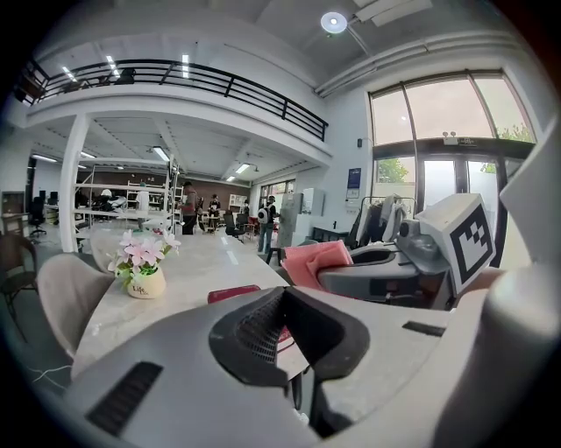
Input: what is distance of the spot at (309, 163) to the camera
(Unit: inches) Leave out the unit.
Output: 141.4
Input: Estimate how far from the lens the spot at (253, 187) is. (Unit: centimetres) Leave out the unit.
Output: 507.0
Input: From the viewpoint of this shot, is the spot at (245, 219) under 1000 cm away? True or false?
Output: true
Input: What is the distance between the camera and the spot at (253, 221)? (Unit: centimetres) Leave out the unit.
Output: 474.9
